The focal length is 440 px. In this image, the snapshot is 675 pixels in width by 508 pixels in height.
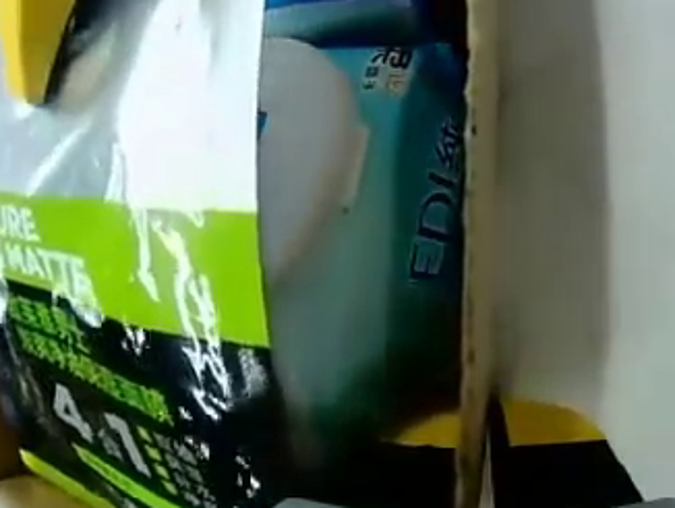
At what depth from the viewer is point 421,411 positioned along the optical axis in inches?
3.59

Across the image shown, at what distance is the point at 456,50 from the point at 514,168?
4.9cm

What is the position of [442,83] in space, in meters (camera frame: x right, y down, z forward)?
(0.021, -0.035, 0.084)

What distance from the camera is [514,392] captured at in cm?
11.6

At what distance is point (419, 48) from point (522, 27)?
65 mm

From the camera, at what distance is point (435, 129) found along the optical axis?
0.084m

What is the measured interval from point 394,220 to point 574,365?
0.071 metres

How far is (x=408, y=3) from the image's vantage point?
0.275 feet

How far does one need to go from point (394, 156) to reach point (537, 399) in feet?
0.269

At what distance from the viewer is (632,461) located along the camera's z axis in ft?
0.324

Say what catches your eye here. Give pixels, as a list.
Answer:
- silver-and-green refill pouch (158,241)
- shoe box (477,13)

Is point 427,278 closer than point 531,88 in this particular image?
Yes

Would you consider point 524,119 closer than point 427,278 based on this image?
No

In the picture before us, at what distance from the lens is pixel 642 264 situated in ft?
0.334

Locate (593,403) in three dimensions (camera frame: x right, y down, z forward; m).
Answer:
(0.070, 0.046, 0.106)

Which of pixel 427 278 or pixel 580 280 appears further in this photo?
pixel 580 280

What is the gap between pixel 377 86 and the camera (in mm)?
85

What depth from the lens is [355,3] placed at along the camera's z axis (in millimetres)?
87
